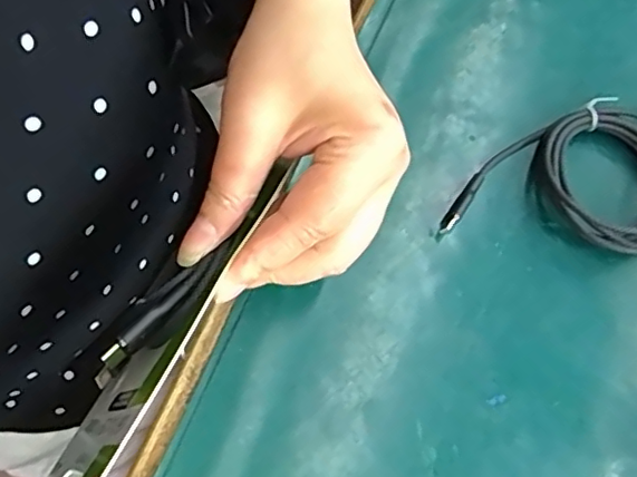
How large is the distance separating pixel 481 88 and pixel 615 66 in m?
0.080

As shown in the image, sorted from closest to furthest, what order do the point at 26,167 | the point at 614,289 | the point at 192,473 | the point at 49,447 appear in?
1. the point at 26,167
2. the point at 192,473
3. the point at 614,289
4. the point at 49,447

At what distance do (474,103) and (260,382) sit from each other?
196mm

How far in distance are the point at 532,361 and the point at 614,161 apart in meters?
0.125

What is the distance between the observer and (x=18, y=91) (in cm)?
22.2

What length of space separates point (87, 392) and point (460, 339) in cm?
23.8

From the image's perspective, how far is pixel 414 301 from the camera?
0.333m

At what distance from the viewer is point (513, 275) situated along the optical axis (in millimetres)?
341

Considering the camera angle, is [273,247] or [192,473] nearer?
[273,247]

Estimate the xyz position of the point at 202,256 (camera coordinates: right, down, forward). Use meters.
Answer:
(-0.045, 0.007, 0.243)

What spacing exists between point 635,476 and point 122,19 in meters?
0.319

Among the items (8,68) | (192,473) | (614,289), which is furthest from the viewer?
(614,289)

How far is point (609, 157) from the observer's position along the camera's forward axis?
0.366 metres

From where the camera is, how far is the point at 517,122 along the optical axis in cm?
36.3

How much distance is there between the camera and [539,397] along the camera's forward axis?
325mm

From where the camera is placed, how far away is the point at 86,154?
0.257 metres

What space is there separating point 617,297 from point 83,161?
0.274 m

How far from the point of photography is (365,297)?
1.081ft

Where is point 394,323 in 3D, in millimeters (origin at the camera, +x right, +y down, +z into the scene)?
(39, 44, 328)

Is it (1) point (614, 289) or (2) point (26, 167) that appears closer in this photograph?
(2) point (26, 167)

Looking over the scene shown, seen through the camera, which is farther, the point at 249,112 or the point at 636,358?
the point at 636,358

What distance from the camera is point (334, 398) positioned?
316 millimetres

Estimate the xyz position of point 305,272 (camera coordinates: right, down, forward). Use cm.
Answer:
(-0.5, 1.3, 24.2)
